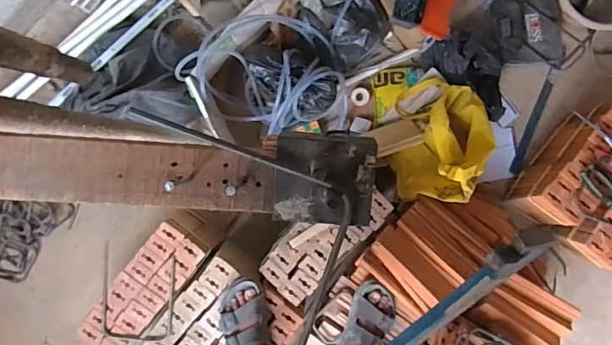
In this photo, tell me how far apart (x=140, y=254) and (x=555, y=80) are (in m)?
1.24

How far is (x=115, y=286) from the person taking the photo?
3.878ft

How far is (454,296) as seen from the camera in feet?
1.05

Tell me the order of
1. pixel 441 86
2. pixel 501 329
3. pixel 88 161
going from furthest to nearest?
pixel 441 86
pixel 501 329
pixel 88 161

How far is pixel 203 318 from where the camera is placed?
1185mm

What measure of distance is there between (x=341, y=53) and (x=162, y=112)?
0.49 metres

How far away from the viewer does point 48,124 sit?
622 millimetres

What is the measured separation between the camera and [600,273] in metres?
1.38

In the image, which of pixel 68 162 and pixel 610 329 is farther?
pixel 610 329

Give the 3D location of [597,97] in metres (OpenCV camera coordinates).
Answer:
(0.858, -0.220, 1.333)

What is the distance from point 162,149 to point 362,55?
862mm

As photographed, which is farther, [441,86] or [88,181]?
[441,86]

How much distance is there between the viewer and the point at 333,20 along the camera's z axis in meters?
1.24

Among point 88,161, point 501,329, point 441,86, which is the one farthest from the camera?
point 441,86

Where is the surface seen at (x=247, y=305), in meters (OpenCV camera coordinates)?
(-0.136, 0.310, 1.148)

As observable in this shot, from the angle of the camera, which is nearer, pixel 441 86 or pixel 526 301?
pixel 526 301

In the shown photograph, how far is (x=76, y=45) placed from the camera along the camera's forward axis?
4.375ft

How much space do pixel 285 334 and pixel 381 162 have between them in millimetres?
511

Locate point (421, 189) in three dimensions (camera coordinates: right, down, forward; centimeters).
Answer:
(30.7, 4.4, 124.5)

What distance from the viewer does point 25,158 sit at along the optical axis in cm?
44.8

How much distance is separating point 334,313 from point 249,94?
61.3 centimetres

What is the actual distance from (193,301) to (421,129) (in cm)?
72.2

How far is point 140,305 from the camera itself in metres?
1.18
